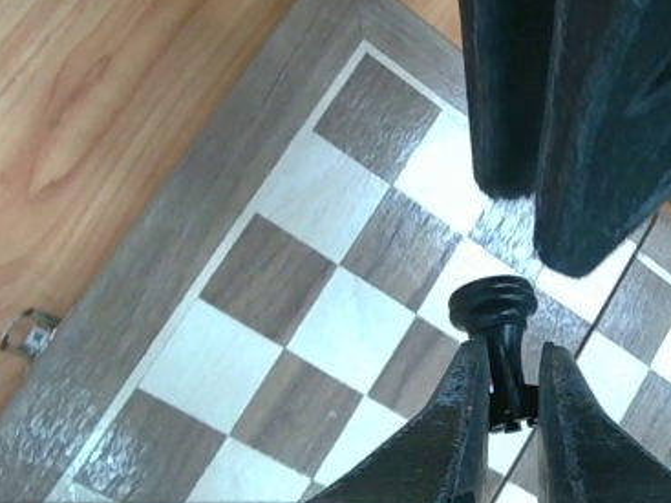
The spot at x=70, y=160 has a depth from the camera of 11in.
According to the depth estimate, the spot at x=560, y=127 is 5in from the camera.
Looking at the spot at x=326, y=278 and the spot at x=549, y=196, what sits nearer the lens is the spot at x=549, y=196.
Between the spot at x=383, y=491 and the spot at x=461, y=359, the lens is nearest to the spot at x=383, y=491.
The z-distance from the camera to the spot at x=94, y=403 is 10in.
